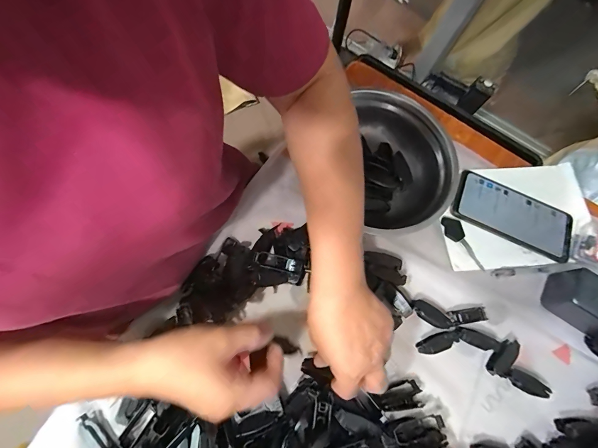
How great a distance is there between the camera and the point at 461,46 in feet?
3.647

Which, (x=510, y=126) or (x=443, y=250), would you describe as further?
(x=510, y=126)

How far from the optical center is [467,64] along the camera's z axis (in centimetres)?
111.3

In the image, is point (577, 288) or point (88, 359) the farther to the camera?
point (577, 288)

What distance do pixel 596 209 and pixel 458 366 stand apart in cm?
33.8

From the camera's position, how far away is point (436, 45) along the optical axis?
4.018ft

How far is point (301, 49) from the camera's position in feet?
0.833

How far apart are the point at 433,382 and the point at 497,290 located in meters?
0.148

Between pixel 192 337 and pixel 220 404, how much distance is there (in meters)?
0.055

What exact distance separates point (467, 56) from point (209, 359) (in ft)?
4.244

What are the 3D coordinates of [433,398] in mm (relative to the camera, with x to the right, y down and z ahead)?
(155, 201, 357)

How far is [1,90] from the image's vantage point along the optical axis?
140mm

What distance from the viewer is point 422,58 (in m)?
1.300

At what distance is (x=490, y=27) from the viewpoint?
102.2cm

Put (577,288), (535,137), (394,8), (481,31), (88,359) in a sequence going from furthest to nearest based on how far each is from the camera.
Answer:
(394,8) > (535,137) > (481,31) > (577,288) > (88,359)

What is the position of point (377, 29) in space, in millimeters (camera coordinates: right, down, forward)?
(384, -950, 1517)

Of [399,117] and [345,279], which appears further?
[399,117]

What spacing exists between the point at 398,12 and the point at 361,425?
1.713 m

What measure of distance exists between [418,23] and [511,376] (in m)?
1.502

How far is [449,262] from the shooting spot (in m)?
0.411

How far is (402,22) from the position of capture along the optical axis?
145.4cm

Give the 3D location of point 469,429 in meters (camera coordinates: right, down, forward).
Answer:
(0.193, 0.233, 0.352)

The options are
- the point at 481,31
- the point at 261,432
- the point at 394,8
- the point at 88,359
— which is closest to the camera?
the point at 88,359
